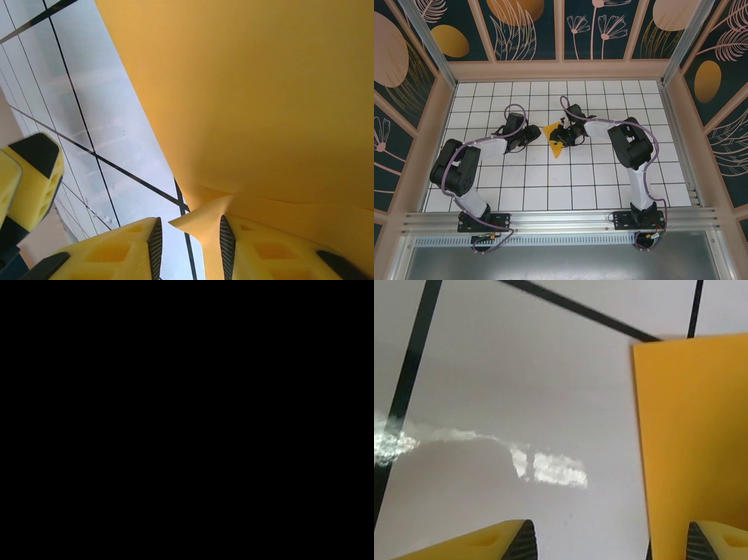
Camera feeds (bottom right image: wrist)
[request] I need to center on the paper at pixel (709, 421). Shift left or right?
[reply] right
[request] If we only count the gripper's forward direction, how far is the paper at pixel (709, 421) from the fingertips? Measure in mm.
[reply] 83
